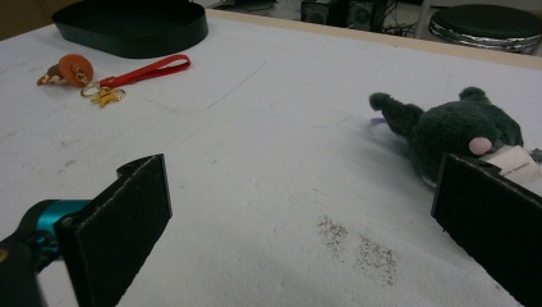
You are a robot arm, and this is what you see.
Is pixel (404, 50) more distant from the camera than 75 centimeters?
nope
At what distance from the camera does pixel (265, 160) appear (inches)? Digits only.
8.9
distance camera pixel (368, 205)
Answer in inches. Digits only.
7.4
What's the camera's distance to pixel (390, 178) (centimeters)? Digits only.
20.4
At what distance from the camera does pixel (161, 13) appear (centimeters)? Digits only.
50.6
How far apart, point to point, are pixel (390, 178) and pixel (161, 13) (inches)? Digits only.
19.6
